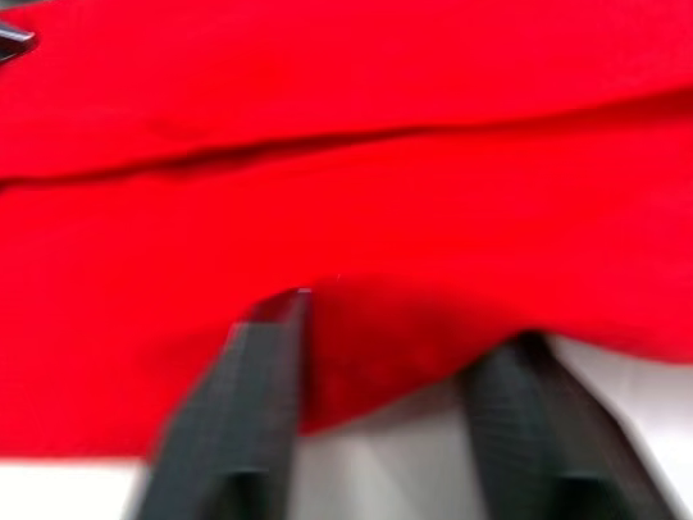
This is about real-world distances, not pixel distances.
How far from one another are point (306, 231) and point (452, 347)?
44 mm

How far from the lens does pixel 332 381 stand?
0.09 metres

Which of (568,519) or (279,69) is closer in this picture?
(568,519)

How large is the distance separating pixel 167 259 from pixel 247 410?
0.201 feet

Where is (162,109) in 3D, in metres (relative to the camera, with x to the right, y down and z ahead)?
(-0.048, -0.039, 0.130)

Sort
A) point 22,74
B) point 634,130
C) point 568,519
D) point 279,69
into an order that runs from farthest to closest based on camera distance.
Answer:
1. point 22,74
2. point 279,69
3. point 634,130
4. point 568,519

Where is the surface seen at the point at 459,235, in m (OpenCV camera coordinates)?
(0.021, -0.005, 0.091)

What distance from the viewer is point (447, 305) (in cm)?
7.7

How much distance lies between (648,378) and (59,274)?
12.7 centimetres

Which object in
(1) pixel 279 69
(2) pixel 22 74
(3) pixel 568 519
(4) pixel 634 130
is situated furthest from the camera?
(2) pixel 22 74

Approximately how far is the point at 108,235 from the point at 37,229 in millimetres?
35

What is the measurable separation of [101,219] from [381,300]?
83mm

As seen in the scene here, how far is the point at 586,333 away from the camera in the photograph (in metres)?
0.07

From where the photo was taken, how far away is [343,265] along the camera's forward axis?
98mm

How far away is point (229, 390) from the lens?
0.07 metres

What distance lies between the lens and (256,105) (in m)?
0.12

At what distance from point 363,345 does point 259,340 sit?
20 millimetres

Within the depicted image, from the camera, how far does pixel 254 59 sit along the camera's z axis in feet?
0.41

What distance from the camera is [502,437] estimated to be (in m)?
0.07

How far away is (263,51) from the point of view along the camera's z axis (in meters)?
0.12

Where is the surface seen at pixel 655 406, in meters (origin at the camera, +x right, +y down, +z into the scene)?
(0.048, 0.023, 0.077)

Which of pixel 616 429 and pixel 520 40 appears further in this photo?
pixel 520 40

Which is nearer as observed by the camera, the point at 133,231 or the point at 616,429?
the point at 616,429
